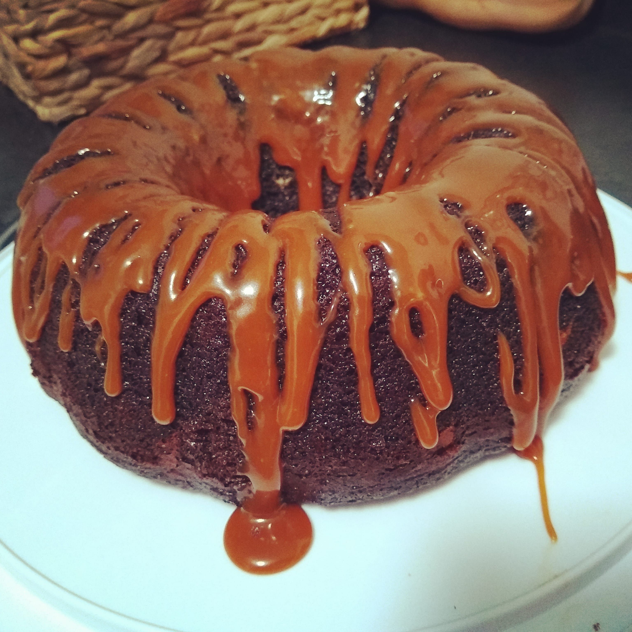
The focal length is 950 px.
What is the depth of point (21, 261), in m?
0.403
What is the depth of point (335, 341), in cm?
34.9
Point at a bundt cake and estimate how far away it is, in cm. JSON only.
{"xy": [309, 277], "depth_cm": 34.3}
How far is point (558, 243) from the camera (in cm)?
36.6
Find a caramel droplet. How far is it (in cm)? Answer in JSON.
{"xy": [538, 463], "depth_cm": 39.6}
